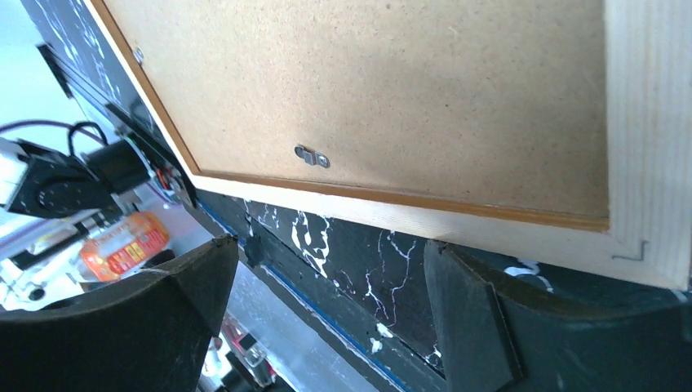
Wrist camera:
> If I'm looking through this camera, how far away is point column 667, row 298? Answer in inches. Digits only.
4.2
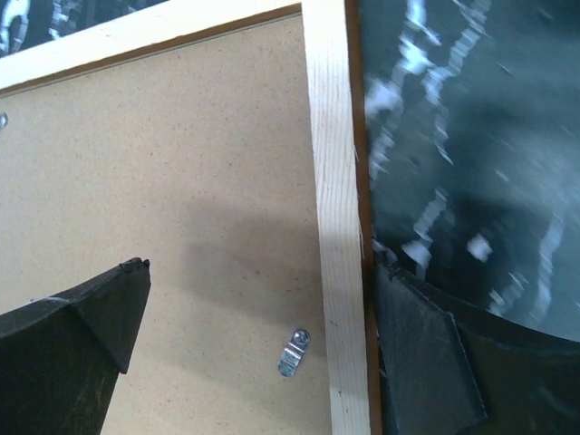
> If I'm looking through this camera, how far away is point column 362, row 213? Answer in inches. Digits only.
5.7
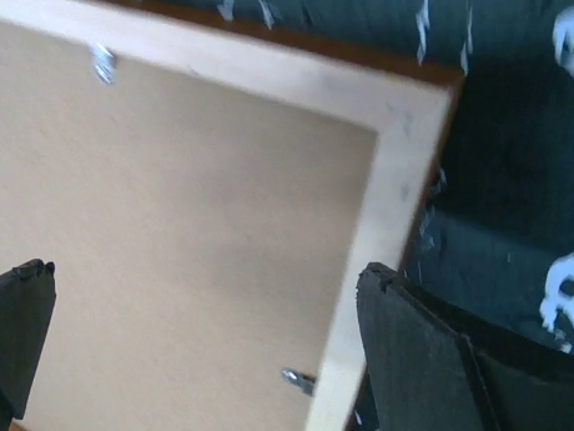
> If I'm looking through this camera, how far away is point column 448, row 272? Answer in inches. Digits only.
7.3
